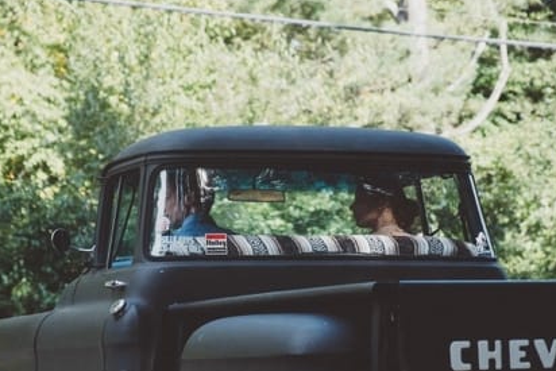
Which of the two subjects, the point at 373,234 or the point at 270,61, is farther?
the point at 270,61

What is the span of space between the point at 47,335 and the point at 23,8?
26.7 metres

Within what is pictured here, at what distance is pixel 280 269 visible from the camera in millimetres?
8052

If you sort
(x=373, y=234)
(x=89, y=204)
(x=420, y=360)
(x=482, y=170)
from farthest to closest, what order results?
(x=482, y=170)
(x=89, y=204)
(x=373, y=234)
(x=420, y=360)

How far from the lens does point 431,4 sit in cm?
3730

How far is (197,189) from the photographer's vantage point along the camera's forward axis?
8.17m

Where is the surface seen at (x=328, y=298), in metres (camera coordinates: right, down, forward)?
(0.19, 0.43, 6.36)

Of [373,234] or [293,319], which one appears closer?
[293,319]

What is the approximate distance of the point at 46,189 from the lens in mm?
26717

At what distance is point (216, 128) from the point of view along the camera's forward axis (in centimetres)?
837

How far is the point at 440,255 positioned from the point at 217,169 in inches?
47.7

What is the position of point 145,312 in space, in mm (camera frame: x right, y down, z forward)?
(-605, 579, 7674)

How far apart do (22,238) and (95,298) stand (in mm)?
17167

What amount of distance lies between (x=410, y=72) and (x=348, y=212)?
74.3 feet

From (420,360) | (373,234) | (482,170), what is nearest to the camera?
(420,360)

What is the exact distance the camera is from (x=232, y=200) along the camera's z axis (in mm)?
8185

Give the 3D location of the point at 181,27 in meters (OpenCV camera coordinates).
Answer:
(-1.77, -2.90, 30.88)

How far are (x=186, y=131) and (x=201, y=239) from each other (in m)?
0.59

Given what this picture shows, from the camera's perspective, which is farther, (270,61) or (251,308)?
(270,61)

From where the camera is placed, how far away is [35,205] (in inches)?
1008

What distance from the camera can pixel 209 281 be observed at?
7845 millimetres

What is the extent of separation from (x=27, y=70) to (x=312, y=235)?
25.9 metres

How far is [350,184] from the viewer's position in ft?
27.6
